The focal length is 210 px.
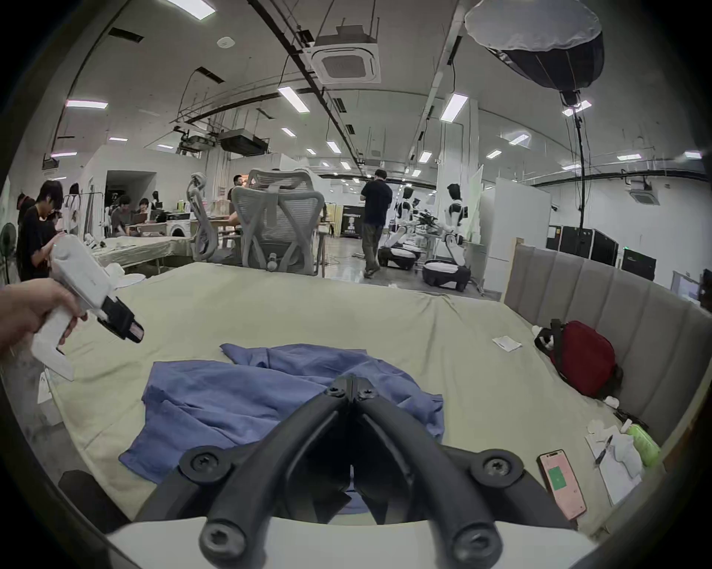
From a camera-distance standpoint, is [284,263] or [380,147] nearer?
[284,263]

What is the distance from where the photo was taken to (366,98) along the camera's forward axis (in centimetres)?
481.6

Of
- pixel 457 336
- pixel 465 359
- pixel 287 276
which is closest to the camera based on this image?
pixel 465 359

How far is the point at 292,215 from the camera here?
1.041 m

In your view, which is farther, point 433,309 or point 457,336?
point 433,309

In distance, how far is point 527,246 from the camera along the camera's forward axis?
0.822 metres

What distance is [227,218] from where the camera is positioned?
82.05 inches

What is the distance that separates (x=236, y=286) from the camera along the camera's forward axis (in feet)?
2.793

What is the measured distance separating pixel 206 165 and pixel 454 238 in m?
7.933

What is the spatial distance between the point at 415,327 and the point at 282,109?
25.298 feet

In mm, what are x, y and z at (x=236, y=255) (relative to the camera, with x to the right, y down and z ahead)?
(-923, -225, 1459)

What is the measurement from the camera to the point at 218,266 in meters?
1.129

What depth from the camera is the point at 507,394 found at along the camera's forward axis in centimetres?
36.6

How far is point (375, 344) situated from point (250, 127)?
8037mm

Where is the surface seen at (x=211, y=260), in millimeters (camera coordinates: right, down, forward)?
(-1165, -193, 1441)

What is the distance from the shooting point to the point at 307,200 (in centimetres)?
101.4

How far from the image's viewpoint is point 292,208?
101.3 centimetres

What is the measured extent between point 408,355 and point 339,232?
6.630 metres

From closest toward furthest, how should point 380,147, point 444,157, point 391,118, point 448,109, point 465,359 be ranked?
point 465,359
point 448,109
point 444,157
point 391,118
point 380,147

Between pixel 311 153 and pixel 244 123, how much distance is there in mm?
2775

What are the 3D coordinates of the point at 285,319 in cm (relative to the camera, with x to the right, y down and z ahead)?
(-22.5, 10.9, 64.3)

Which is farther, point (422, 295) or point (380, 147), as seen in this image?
point (380, 147)

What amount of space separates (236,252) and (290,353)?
4.462ft
